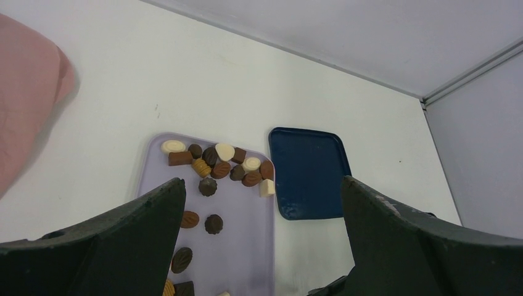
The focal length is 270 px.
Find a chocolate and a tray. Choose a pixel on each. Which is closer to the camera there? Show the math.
Chocolate: pixel (213, 222), depth ≈ 40.4 cm
Tray: pixel (308, 151), depth ≈ 55.9 cm
Depths: 40.4 < 55.9
Closer to the camera: chocolate
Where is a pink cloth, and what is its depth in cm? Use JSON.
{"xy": [37, 75], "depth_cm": 34.5}
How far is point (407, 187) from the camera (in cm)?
65.6
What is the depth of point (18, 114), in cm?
32.3
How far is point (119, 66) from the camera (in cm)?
45.3
